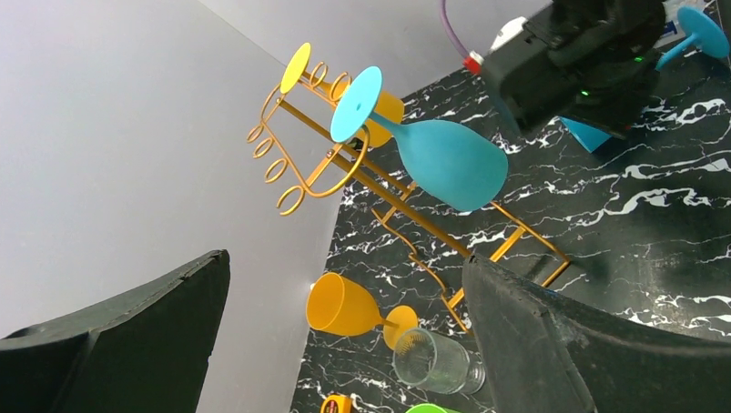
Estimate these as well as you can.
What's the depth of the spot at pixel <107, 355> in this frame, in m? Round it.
It's roughly 0.07 meters from the lens.

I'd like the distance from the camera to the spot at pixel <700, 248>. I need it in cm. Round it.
Roughly 41 centimeters from the viewpoint.

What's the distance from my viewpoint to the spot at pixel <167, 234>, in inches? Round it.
27 inches from the camera.

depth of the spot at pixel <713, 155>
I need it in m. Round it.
0.44 meters, roughly.

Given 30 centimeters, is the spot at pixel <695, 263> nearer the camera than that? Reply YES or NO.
NO

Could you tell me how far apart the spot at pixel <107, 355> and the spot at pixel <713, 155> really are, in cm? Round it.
The distance is about 57 centimeters.

